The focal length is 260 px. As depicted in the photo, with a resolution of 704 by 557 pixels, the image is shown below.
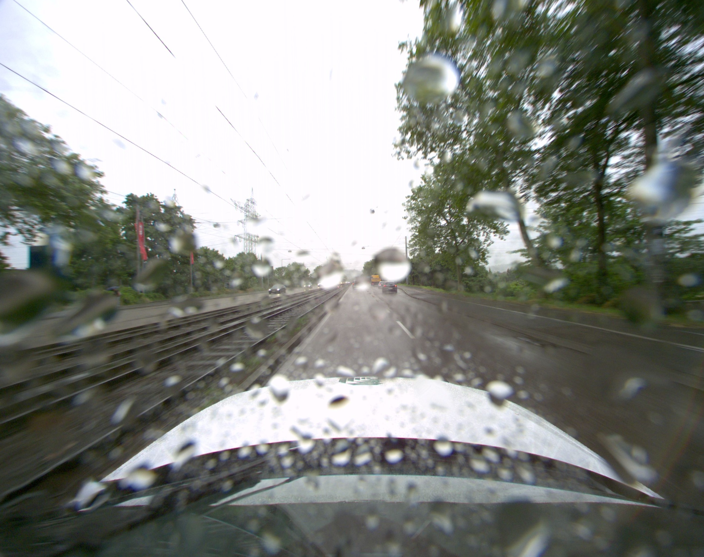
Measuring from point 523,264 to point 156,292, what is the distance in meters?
50.9

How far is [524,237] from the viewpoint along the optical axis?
13100mm

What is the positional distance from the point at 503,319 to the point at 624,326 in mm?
3110

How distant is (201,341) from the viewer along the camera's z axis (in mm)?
7693

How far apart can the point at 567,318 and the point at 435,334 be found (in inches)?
183

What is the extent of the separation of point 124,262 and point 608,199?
151ft

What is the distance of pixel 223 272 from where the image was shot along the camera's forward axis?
1897 inches

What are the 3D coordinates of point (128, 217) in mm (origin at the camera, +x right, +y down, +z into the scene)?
(-29576, -7636, 34102)

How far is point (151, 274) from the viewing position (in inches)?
1450

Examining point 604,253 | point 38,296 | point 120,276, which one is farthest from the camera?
point 120,276

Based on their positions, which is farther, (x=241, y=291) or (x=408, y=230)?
(x=241, y=291)

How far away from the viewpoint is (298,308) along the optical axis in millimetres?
17828

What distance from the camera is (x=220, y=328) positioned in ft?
34.3

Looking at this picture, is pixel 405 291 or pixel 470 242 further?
pixel 405 291

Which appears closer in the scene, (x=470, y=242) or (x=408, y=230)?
(x=470, y=242)

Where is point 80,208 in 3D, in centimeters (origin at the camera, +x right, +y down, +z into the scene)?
(-1717, -419, 1637)

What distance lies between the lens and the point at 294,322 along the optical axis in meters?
10.0

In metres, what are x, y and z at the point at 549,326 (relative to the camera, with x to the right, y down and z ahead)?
(5.60, 1.42, 7.66)

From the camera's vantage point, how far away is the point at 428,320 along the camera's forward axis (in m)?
10.4

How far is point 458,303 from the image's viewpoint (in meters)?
15.7

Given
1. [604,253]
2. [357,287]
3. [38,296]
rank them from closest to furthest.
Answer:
[604,253] → [38,296] → [357,287]

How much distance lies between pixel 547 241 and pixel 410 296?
1657 centimetres

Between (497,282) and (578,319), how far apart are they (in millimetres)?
53652
